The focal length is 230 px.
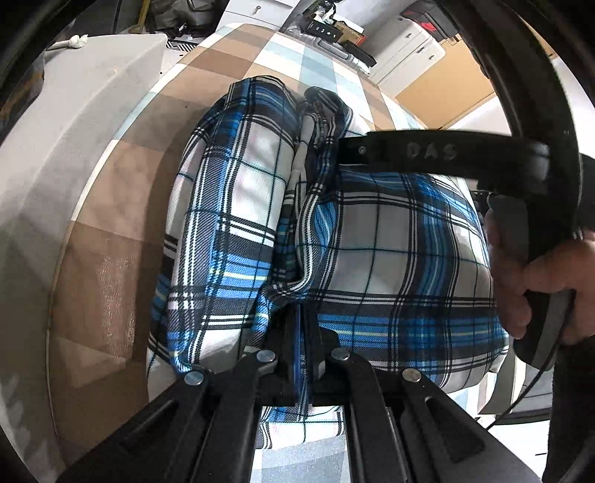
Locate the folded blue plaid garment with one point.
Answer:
(391,242)

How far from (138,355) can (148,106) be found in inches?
6.70

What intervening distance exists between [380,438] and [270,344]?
56mm

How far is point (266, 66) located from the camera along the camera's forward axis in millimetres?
200

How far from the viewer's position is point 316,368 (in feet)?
0.242

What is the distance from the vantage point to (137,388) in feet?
0.258

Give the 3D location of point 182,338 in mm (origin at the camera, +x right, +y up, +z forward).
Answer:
(-44, -32, 77)

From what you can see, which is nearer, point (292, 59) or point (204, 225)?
point (204, 225)

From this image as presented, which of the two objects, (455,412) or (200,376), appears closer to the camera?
(455,412)

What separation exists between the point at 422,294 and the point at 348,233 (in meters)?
0.060

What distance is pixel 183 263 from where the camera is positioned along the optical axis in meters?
0.082

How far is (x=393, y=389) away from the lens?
2.47 inches

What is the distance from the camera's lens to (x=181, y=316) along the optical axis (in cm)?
7.8

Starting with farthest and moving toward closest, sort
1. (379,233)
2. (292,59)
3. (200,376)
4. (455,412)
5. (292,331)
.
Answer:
(292,59) > (379,233) > (292,331) > (200,376) > (455,412)

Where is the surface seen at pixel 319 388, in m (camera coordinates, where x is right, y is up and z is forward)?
(0.008, -0.045, 0.067)

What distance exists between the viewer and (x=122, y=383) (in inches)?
2.94

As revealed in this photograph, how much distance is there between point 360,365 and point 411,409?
0.082 feet

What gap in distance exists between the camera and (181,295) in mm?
80

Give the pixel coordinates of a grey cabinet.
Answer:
(74, 130)
